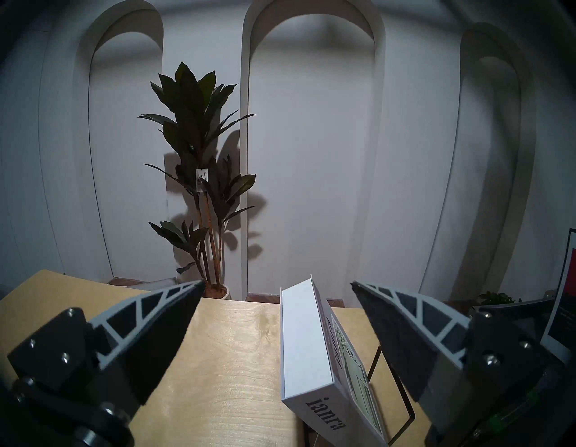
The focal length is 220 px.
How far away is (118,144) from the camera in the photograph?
148.3cm

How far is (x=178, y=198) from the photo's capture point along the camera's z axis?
54.77 inches

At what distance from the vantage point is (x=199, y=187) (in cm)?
117.0

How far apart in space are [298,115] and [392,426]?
148.9 cm

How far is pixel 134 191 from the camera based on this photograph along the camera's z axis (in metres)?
1.590

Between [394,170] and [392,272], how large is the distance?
0.699 metres

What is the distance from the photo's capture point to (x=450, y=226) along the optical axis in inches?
60.04

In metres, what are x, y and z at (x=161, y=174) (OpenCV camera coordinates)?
(-0.886, -0.350, 1.537)

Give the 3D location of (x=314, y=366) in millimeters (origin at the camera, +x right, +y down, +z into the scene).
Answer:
(26, 118, 169)

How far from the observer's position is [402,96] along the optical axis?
112.6cm

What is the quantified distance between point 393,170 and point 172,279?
1.773 meters

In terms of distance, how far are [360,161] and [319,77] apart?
0.591 m

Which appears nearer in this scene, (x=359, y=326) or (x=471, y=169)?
(x=359, y=326)

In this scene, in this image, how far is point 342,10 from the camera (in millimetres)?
1140

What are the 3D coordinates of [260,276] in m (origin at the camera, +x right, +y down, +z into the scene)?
(-0.185, 0.439, 1.769)

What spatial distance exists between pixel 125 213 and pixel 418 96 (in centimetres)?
222.3

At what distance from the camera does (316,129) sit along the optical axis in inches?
54.64

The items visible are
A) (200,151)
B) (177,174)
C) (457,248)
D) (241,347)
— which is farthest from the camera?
(457,248)

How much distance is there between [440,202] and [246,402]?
1498 millimetres

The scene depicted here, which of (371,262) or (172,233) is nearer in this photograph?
(172,233)

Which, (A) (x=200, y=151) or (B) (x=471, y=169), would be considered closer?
(A) (x=200, y=151)

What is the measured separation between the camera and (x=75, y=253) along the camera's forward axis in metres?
1.587

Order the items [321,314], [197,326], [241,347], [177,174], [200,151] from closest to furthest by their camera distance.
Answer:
[321,314] → [241,347] → [197,326] → [200,151] → [177,174]
